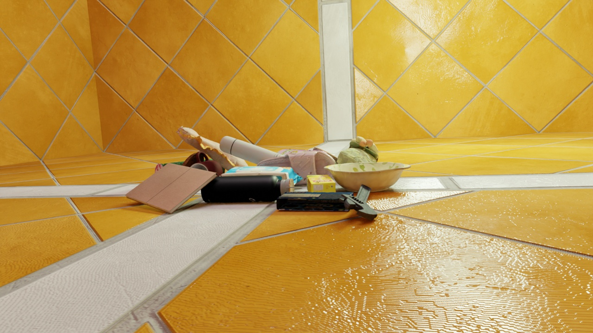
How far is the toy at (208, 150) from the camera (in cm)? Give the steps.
Opposite edges: (179, 127), (237, 166)
Physical span across the view ≈ 21.8 cm
Span in pixels = √((237 - 179)² + (166 - 127)²) = 70 px
Focal length ≈ 430 px
Depth = focal length × physical span / span in pixels = 430 × 21.8 / 70 = 133.9 cm
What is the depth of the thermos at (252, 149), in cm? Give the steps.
Opposite edges: (223, 137), (277, 156)
Physical span across the view ≈ 17.3 cm
Span in pixels = √((277 - 223)² + (156 - 137)²) = 57 px
Depth = focal length × physical span / span in pixels = 430 × 17.3 / 57 = 130.5 cm
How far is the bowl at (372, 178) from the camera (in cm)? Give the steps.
Opposite edges: (324, 166), (410, 166)
Physical span across the view ≈ 21.5 cm
Span in pixels = 410 - 324 = 86 px
Depth = focal length × physical span / span in pixels = 430 × 21.5 / 86 = 107.5 cm
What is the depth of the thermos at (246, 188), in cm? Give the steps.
Opposite edges: (200, 190), (289, 188)
Physical span across the view ≈ 20.6 cm
Span in pixels = √((289 - 200)² + (190 - 188)²) = 89 px
Depth = focal length × physical span / span in pixels = 430 × 20.6 / 89 = 99.5 cm
